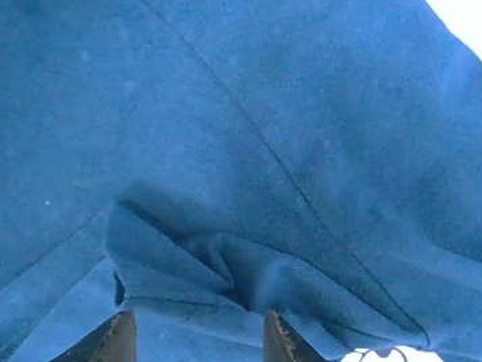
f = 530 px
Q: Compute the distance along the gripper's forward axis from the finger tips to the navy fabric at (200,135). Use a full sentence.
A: Only counting the approach direction, the navy fabric is forward of the fingertip plane by 2.5 inches.
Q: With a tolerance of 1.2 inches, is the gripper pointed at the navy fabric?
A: Yes
